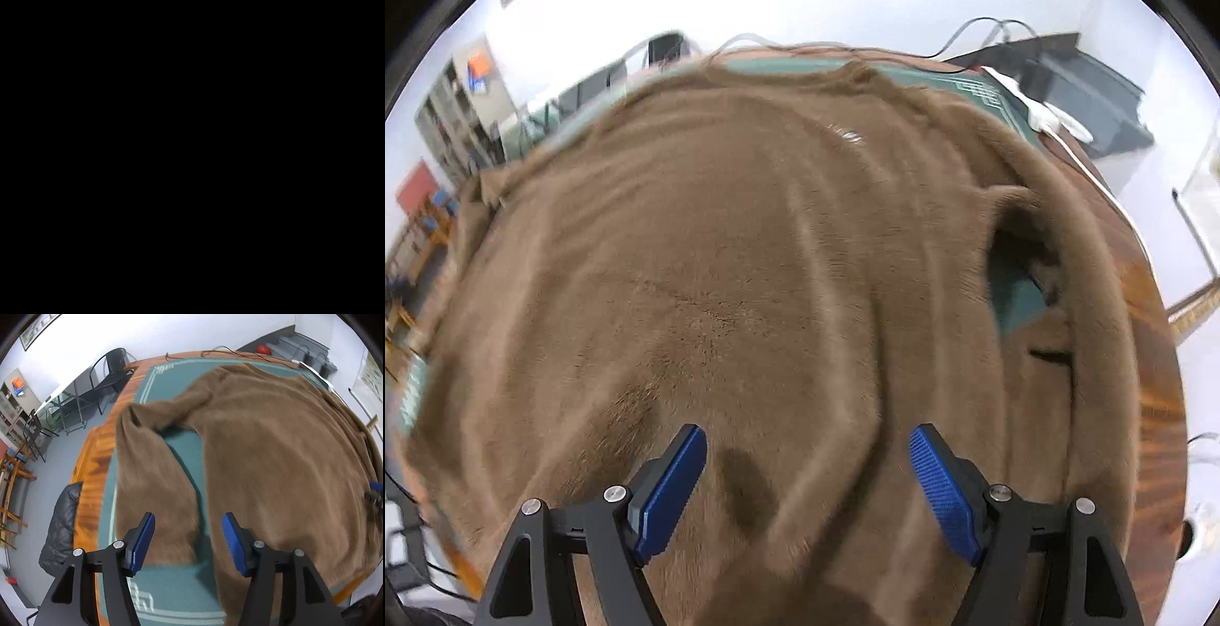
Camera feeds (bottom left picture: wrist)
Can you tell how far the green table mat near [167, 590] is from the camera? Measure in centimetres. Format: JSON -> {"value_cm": 15.6}
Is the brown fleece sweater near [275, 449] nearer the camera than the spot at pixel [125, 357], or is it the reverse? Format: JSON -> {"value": "brown fleece sweater near [275, 449]"}
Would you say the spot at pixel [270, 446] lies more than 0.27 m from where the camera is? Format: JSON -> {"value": false}
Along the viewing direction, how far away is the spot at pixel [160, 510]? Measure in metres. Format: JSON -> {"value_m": 0.186}
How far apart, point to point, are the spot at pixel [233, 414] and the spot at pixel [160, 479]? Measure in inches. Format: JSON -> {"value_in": 6.8}
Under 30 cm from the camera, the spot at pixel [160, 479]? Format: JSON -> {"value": true}
